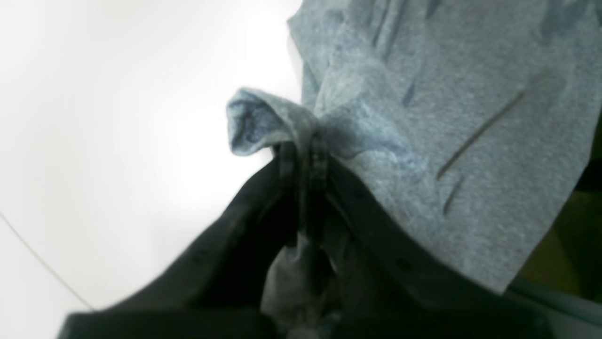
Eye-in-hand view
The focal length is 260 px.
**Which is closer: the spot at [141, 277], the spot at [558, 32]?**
the spot at [141, 277]

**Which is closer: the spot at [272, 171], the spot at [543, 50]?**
the spot at [272, 171]

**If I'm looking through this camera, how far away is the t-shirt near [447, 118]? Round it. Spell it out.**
nineteen centimetres

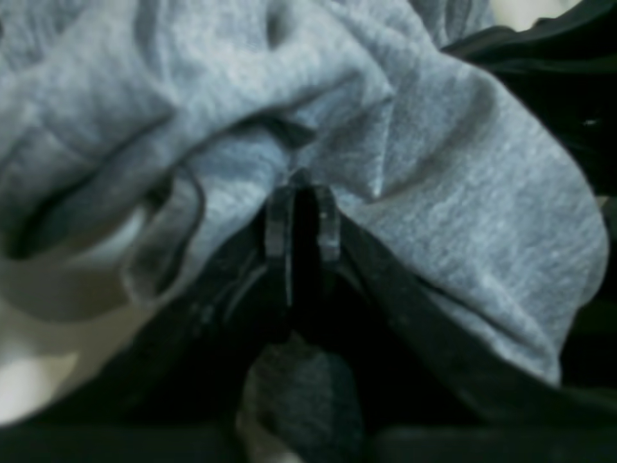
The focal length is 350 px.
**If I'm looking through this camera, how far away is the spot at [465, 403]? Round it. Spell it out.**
five centimetres

